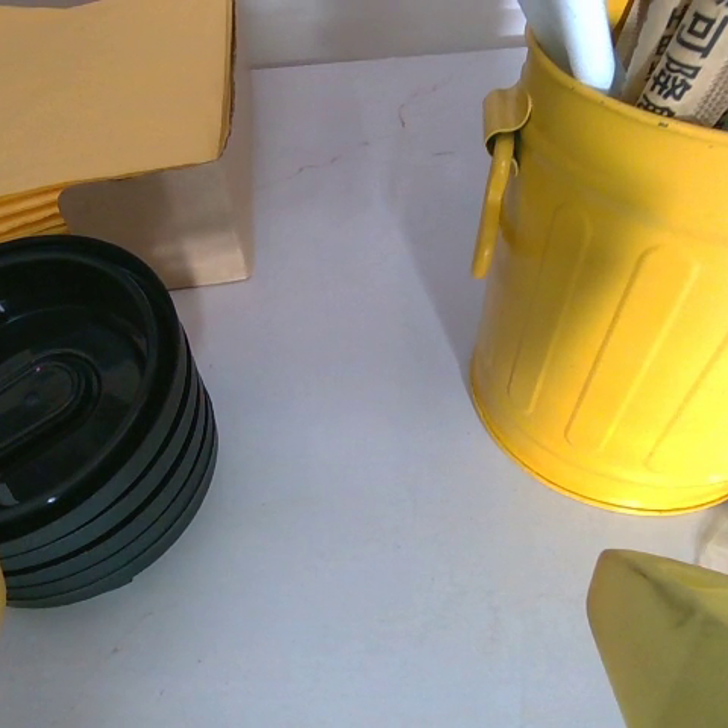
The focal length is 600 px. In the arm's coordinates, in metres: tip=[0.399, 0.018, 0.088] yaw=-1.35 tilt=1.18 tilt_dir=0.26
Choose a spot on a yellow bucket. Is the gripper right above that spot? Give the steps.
Yellow bucket: pixel (624, 349)
Going straight down, the gripper lands at: (325, 690)
Gap right in the image ≈ 0.072 m
Gap up in the image ≈ 0.052 m
Image right, in the arm's axes = (cos(yaw), sin(yaw)) = (cos(-1.35), sin(-1.35)) = (0.219, -0.976)
Image up, in the arm's axes = (-sin(yaw), cos(yaw)) = (0.976, 0.219)
Move = gap right × image right + gap up × image up = 0.072 × (0.219, -0.976) + 0.052 × (0.976, 0.219) = (0.067, -0.059) m
Target = tip + move = (0.399, 0.018) + (0.067, -0.059) = (0.466, -0.041) m
Distance to move = √(0.067² + (-0.059)²) = 0.089 m
Lined up (within 0.02 m)? 0.089 ≥ 0.02, so no
